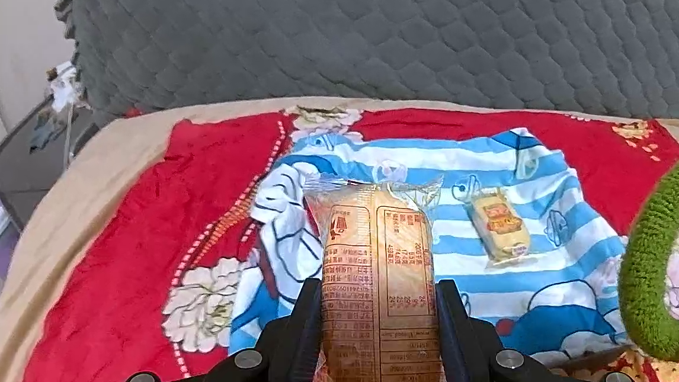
The true width of the small yellow snack is 42 mm.
The bread pack appears at a camera distance of 107 mm.
The distance from the camera to the red blanket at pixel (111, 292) comes out to 271 mm.
The distance from the camera to the small yellow snack comes out to 329 mm.
